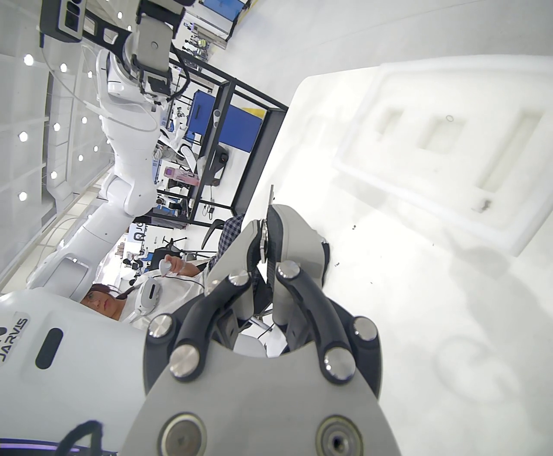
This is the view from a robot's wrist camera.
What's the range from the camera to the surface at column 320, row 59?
Around 1.64 metres.

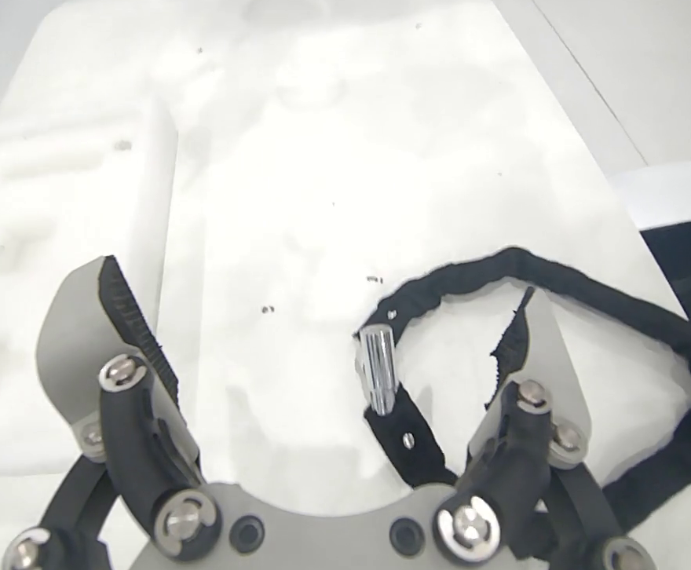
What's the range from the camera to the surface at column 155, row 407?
Around 0.08 metres.

